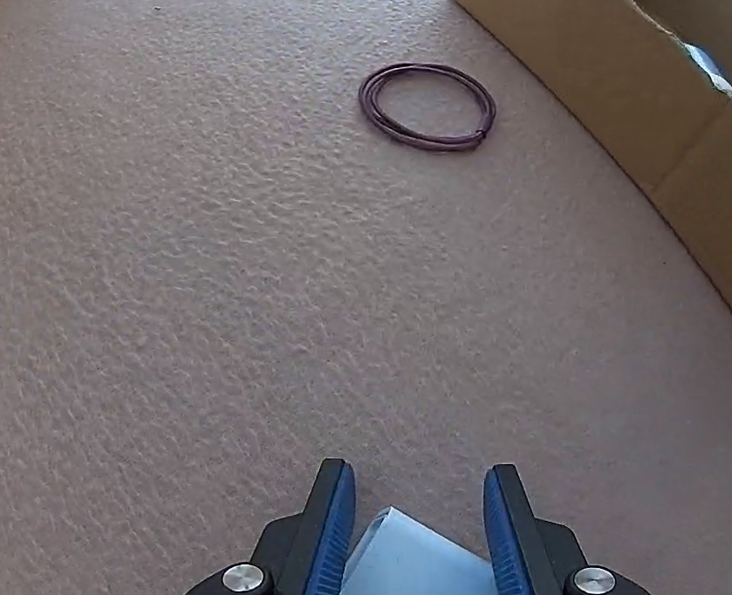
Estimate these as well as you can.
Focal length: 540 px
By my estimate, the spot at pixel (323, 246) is 15.7 centimeters from the camera.
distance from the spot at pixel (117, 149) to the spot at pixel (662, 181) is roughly 19.9 centimeters
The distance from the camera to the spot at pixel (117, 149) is 16.3 centimeters.
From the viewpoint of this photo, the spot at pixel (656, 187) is 18.7 centimeters away.
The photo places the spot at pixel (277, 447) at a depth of 12.7 centimeters.
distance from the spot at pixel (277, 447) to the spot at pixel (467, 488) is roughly 4.9 centimeters
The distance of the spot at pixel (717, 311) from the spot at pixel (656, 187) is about 5.5 centimeters.
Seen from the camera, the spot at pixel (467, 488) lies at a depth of 13.0 centimeters.
